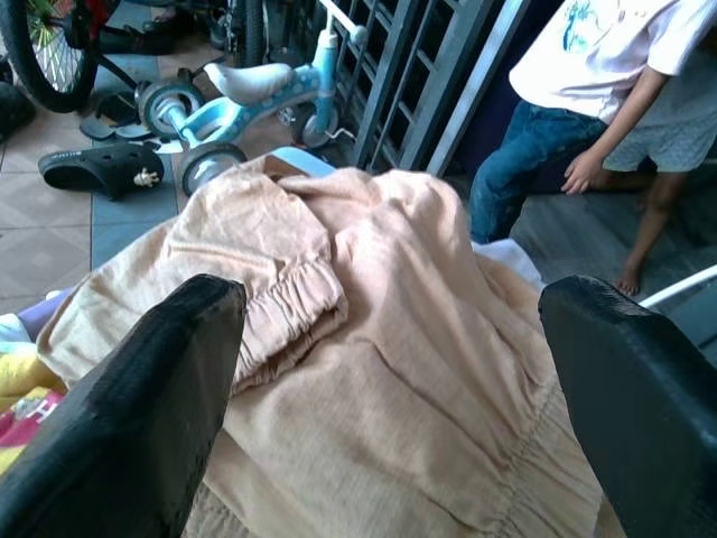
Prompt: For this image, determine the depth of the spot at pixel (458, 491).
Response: 140 millimeters

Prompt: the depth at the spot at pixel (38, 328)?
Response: 245 millimeters

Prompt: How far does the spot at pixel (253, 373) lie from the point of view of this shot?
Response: 154 millimeters

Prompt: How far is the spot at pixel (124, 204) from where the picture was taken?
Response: 1101 millimeters

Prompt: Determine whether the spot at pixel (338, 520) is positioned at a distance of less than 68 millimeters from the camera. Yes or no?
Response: no

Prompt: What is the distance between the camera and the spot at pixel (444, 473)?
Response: 140 millimeters

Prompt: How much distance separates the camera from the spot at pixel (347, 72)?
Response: 1319 millimeters

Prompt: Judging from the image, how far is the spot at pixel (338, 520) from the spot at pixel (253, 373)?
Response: 53 millimeters

